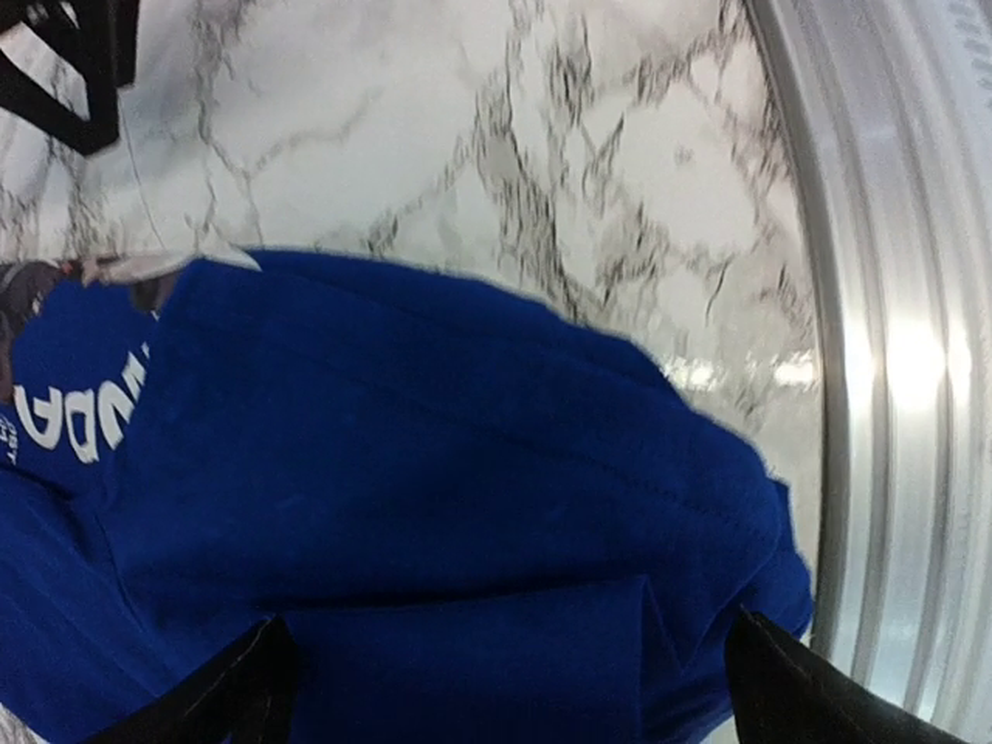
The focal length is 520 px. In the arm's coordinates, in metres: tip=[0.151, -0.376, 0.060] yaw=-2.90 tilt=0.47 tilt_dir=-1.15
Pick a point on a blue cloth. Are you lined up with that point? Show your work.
Blue cloth: pixel (504, 543)
Spot straight below the gripper: (510, 654)
Offset right in the picture ~ -0.002 m
Offset up in the picture ~ 0.021 m
Picture right, in the arm's axes = (cos(yaw), sin(yaw)) = (cos(-2.90), sin(-2.90)) = (-0.971, -0.239)
Picture up, in the arm's axes = (-sin(yaw), cos(yaw)) = (0.239, -0.971)
Move = offset right * picture right + offset up * picture up = -0.002 * (-0.971, -0.239) + 0.021 * (0.239, -0.971) = (0.007, -0.020) m
Goal = tip + move = (0.151, -0.376) + (0.007, -0.020) = (0.158, -0.396) m
Length of the move = sqrt(0.007**2 + (-0.020)**2) = 0.021 m
Lined up (within 0.02 m)? 0.021 >= 0.02, so no
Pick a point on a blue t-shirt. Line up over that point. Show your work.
Blue t-shirt: pixel (81, 355)
Spot straight below the gripper: (510, 654)
Offset right in the picture ~ -0.157 m
Offset up in the picture ~ 0.068 m
Picture right, in the arm's axes = (cos(yaw), sin(yaw)) = (cos(-2.90), sin(-2.90)) = (-0.971, -0.239)
Picture up, in the arm's axes = (-sin(yaw), cos(yaw)) = (0.239, -0.971)
Move = offset right * picture right + offset up * picture up = -0.157 * (-0.971, -0.239) + 0.068 * (0.239, -0.971) = (0.169, -0.029) m
Goal = tip + move = (0.151, -0.376) + (0.169, -0.029) = (0.320, -0.405) m
Length of the move = sqrt(0.169**2 + (-0.029)**2) = 0.171 m
Lined up already (within 0.02 m)? 0.171 >= 0.02, so no
